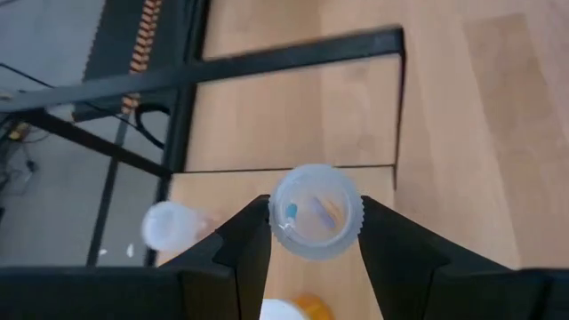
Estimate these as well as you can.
<question>what is distance of the shelf near (230, 186) to the camera
Measure in centimeters. Leave out the unit.</question>
<answer>24.8</answer>
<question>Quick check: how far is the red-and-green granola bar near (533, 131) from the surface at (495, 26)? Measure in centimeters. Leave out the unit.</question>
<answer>not in this picture</answer>
<question>So is the surface at (356, 289) further from the camera than 40 cm, would you say?</question>
<answer>no</answer>
